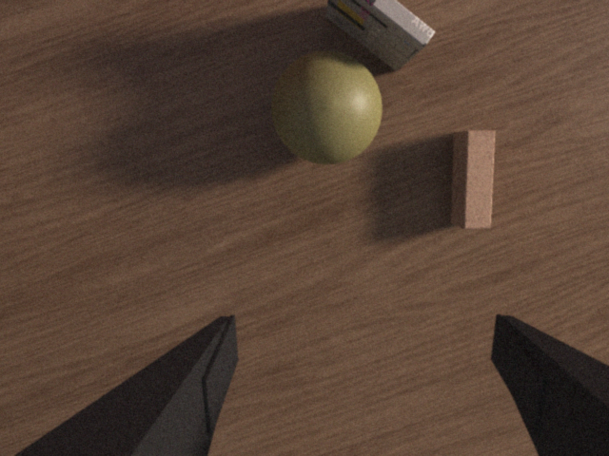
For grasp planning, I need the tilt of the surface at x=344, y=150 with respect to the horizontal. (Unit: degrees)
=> 54
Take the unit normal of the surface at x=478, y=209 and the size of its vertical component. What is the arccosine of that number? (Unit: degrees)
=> 0
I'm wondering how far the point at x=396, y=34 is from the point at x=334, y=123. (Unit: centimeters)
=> 5.8
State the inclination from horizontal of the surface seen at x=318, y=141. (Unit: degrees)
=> 38
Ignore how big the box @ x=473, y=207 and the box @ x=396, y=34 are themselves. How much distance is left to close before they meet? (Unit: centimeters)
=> 5.7
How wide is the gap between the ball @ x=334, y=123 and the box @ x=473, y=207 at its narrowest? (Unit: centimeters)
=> 5.7
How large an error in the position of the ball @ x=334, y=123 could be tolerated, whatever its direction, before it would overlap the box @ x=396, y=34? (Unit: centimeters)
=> 1.8
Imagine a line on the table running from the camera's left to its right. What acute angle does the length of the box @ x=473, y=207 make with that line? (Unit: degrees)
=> 89
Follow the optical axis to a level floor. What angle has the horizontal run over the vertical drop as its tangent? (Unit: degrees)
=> 10
